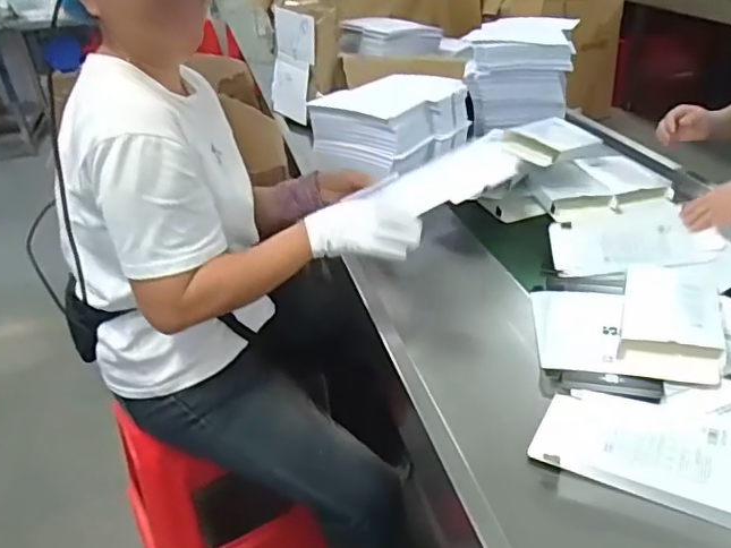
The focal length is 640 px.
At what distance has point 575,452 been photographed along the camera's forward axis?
646 mm

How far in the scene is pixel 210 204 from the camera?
0.88m

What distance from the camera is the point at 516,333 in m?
0.86

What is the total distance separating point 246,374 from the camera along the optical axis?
1002 millimetres

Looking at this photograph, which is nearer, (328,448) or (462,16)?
(328,448)

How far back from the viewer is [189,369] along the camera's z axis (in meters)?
0.96

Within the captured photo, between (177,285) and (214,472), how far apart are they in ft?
1.29

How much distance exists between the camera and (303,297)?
3.641 ft

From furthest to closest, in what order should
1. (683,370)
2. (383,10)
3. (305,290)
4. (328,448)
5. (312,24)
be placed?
1. (383,10)
2. (312,24)
3. (305,290)
4. (328,448)
5. (683,370)

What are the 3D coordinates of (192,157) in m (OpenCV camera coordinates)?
(-0.229, -0.154, 0.862)

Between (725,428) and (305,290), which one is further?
(305,290)

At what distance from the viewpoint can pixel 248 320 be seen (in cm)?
103.7

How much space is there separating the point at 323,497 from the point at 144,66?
655 mm

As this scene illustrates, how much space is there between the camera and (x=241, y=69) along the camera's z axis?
6.628ft

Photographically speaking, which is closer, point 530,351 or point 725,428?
point 725,428

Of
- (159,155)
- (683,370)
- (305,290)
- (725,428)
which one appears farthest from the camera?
(305,290)

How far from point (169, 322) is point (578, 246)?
0.64 metres

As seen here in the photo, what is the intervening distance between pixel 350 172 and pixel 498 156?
261 millimetres

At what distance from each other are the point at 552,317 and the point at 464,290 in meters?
0.30

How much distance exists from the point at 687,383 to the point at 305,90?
1.21 m

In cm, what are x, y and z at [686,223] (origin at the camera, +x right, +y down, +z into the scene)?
(51.7, -8.1, 99.6)

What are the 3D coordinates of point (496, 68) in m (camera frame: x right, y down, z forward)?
(0.282, -0.440, 1.346)

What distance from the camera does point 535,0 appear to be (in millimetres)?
2063
